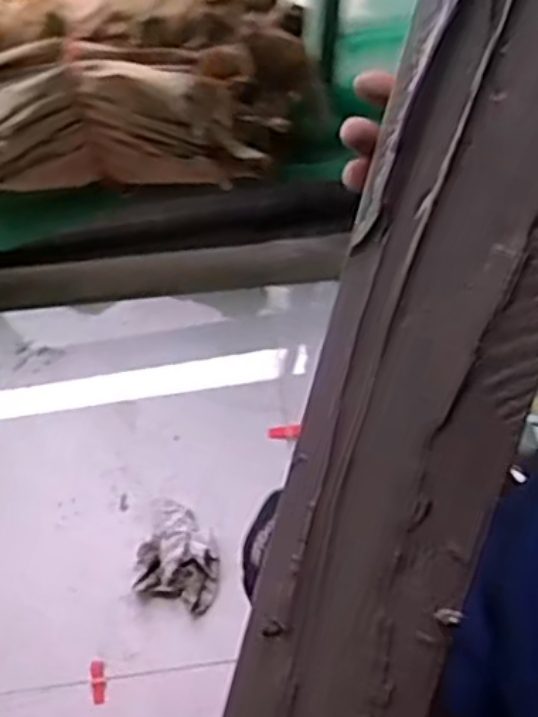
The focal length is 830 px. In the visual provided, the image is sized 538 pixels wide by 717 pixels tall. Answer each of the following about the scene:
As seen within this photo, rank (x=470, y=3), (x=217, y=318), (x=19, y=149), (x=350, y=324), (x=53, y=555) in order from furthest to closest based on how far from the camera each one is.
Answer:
(x=217, y=318) → (x=53, y=555) → (x=19, y=149) → (x=350, y=324) → (x=470, y=3)

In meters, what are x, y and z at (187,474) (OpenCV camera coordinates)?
(-0.152, 0.214, 1.501)

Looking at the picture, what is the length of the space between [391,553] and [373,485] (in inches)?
1.64

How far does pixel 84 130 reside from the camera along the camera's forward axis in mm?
1352

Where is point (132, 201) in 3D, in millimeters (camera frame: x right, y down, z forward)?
(-257, -290, 1533)

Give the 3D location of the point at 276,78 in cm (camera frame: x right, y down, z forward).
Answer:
(0.9, -46.6, 139.6)

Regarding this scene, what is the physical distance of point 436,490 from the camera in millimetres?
472

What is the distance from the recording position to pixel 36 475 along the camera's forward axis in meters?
1.51

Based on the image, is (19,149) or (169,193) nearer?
(19,149)

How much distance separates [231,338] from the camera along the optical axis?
111.41 inches

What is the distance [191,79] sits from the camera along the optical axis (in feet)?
4.03

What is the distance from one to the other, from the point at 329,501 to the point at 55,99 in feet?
3.31

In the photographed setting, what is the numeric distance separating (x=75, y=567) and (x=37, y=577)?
72mm

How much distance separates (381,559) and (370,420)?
8.3 cm

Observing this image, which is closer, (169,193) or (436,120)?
(436,120)

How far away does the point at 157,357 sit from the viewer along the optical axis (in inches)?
109.92

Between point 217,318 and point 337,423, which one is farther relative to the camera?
point 217,318

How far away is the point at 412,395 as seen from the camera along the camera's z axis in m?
0.48

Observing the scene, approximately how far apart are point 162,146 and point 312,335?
62.42 inches

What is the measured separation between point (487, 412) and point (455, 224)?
4.13 inches

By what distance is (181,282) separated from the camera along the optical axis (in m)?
1.65

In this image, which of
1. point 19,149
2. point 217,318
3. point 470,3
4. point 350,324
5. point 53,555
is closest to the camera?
point 470,3

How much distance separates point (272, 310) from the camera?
2.76m
